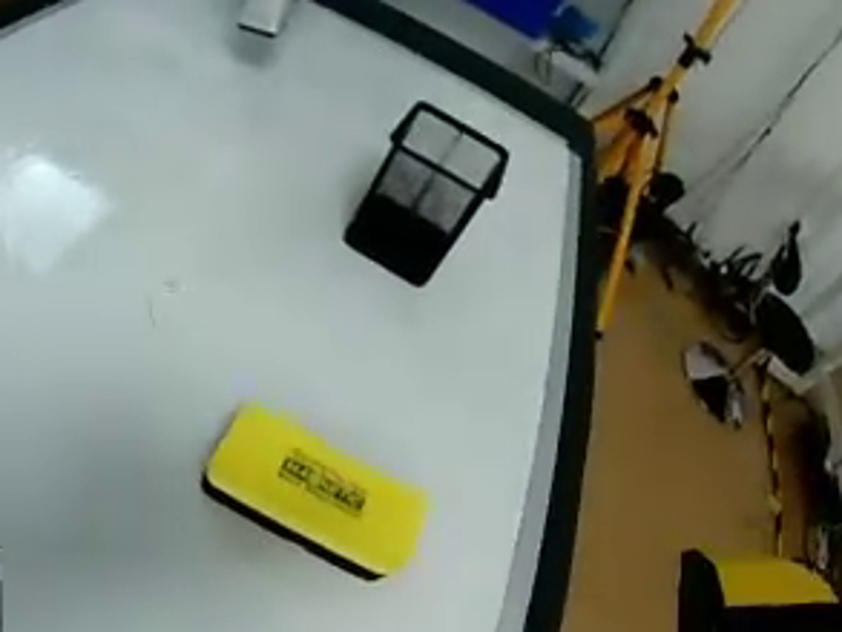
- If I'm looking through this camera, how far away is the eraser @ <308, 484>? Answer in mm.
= 292
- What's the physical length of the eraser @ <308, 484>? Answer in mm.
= 115
